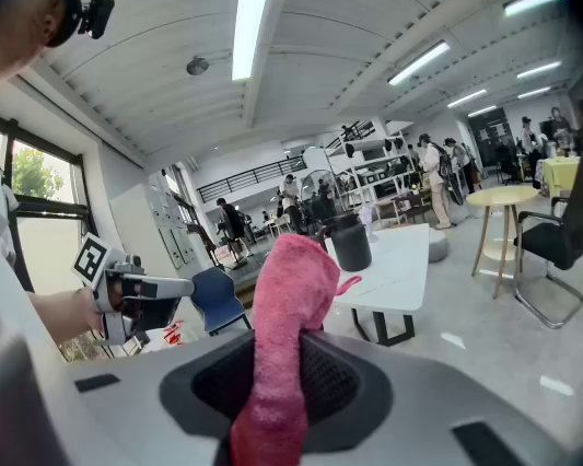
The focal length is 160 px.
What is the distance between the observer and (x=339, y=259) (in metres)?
0.649

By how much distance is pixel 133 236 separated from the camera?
1179mm

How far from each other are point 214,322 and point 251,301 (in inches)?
39.12

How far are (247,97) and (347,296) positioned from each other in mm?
2728

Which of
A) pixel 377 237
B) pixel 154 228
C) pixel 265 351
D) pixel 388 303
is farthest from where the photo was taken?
pixel 154 228

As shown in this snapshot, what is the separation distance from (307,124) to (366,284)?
3.573m

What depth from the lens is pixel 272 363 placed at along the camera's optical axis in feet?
0.264

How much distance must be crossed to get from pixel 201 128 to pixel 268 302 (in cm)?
328.3

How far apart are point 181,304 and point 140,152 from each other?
2.568 m

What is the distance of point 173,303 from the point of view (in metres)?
0.205

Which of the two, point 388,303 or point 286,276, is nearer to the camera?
point 286,276

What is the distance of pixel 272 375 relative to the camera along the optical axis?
7.8cm

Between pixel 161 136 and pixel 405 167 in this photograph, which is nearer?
pixel 161 136

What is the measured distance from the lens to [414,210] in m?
2.675

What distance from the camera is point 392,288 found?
0.431m

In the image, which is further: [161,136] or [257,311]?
[161,136]

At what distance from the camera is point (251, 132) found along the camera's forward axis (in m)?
2.803

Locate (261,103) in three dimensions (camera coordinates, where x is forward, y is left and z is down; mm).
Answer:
(2413, 459, -2220)

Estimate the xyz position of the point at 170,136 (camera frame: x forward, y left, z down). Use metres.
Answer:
(2.080, 1.915, -1.620)

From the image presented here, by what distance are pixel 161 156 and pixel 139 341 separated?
111.46 inches

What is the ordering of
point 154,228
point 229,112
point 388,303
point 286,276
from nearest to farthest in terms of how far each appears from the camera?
1. point 286,276
2. point 388,303
3. point 154,228
4. point 229,112

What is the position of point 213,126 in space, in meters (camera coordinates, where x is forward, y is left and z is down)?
(2.450, 1.311, -1.894)

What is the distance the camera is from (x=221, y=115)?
90.25 inches
